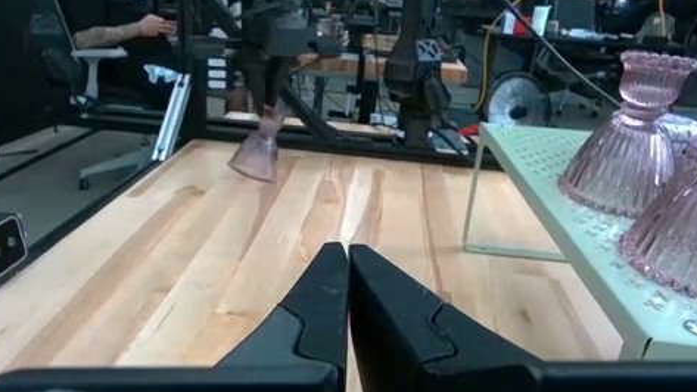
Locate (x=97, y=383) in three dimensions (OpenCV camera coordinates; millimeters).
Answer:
(-18, 13, 32)

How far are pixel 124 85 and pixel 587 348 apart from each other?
0.760m

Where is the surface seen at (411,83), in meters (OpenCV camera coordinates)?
(0.092, -0.166, 0.714)

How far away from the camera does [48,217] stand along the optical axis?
2.164 meters

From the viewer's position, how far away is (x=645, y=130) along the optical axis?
0.989ft

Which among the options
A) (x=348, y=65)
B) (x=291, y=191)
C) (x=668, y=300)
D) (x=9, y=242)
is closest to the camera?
(x=668, y=300)

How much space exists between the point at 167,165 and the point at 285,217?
0.725ft

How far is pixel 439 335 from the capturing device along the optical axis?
0.067 m

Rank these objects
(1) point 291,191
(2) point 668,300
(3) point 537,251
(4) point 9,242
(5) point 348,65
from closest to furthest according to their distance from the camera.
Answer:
(2) point 668,300 → (4) point 9,242 → (3) point 537,251 → (1) point 291,191 → (5) point 348,65

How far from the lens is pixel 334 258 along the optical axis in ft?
0.316

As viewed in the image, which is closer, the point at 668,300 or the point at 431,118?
the point at 668,300

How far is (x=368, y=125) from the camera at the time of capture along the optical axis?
2.816ft

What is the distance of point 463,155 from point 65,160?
9.160ft

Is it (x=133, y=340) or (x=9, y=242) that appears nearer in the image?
(x=133, y=340)

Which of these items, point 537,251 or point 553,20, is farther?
point 553,20

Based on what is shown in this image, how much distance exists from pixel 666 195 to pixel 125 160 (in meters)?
2.897

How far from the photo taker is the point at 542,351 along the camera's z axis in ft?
1.256

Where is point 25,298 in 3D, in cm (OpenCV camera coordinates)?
(-26.2, 8.3, 36.9)

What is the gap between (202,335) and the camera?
35.6 cm

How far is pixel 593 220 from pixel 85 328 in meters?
0.355

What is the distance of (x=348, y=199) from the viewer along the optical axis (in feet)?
1.974

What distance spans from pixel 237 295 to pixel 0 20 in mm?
3075

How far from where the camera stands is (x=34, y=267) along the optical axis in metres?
0.406
